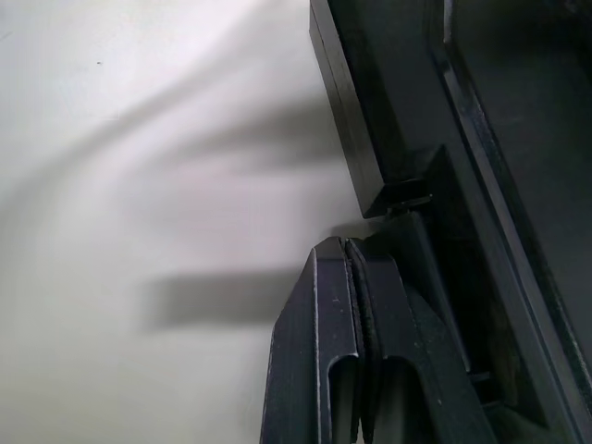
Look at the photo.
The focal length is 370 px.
the spot at pixel x=485, y=281 camera depth - 7.1 cm
camera range to the spot at pixel x=284, y=94 - 11.7 cm
the spot at pixel x=190, y=37 depth value - 12.4 cm
